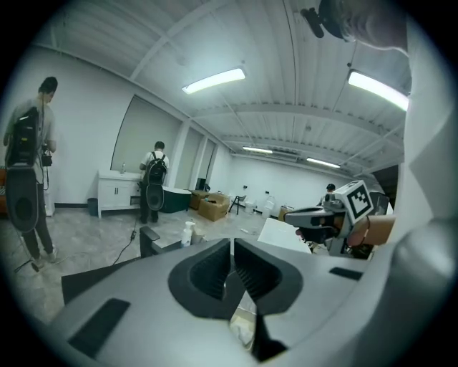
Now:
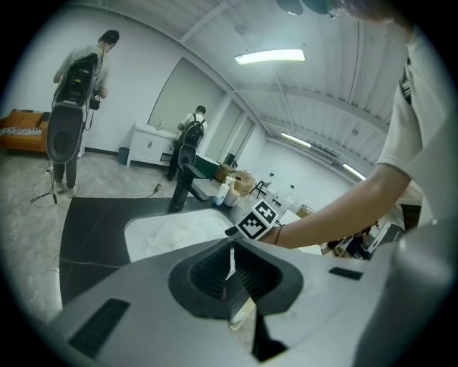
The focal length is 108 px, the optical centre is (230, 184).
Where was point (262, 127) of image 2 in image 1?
[225, 146]
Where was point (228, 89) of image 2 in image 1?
[184, 118]
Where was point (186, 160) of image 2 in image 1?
[155, 199]
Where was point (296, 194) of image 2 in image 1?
[273, 198]
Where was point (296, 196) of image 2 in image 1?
[274, 200]
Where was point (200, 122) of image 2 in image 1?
[161, 159]
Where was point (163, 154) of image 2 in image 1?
[132, 197]
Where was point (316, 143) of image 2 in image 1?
[277, 148]
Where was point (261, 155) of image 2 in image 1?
[230, 171]
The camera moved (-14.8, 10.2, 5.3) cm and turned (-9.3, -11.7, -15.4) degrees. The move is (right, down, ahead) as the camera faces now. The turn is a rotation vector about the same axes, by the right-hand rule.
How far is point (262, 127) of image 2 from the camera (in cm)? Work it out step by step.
Same point in image 1: (225, 146)
Lens distortion: small
Corrected for the turn = (225, 146) rotated by (9.3, 11.7, 15.4) degrees = (261, 127)
Parallax in x = 261 - 262 = -1 px, too small to triangulate
Depth by eye ≈ 432.6 cm
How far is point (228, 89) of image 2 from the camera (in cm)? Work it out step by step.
Same point in image 1: (184, 118)
Lens distortion: too large to triangulate
Depth by eye ≈ 256.5 cm
